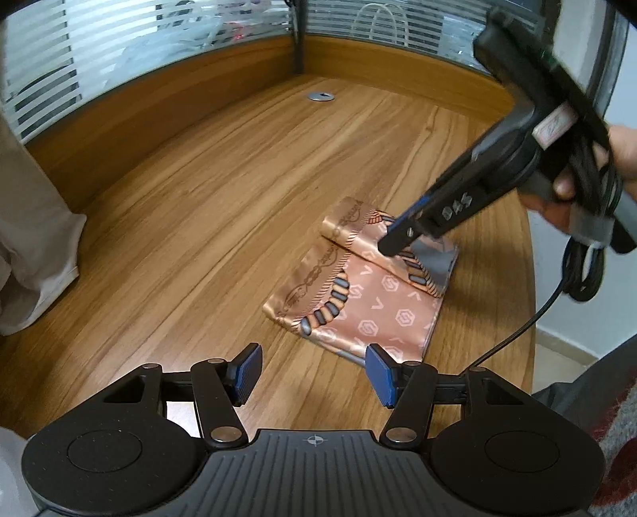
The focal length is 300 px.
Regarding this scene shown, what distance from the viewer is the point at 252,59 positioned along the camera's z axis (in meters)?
0.509

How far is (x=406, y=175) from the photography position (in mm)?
380

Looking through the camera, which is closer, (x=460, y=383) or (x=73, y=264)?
(x=460, y=383)

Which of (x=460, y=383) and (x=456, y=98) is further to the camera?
(x=456, y=98)

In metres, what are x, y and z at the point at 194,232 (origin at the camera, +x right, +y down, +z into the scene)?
(-0.129, -0.047, 0.293)

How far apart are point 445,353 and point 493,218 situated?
0.222 m

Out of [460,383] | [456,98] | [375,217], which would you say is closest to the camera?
[460,383]

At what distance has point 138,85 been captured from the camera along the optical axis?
0.320m

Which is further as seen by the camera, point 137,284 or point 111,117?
point 111,117

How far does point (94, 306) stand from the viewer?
0.230 meters

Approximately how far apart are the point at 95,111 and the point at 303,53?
0.566 meters

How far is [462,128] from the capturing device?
52.1 centimetres

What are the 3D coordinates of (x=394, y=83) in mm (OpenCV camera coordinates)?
(187, -471, 599)

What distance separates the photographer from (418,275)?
0.257 meters

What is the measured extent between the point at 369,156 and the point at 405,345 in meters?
0.290

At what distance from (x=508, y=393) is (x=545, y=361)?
128.3 centimetres

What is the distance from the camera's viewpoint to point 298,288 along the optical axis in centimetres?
24.9

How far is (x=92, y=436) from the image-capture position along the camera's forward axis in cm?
4.8

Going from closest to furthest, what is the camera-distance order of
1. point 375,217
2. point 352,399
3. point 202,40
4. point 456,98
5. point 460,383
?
1. point 460,383
2. point 352,399
3. point 375,217
4. point 202,40
5. point 456,98

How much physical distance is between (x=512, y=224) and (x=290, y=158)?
31.9 cm

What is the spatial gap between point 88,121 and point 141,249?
225 mm

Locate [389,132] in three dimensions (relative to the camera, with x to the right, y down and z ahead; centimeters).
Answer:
(12.3, -25.0, 46.2)

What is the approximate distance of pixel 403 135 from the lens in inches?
18.09
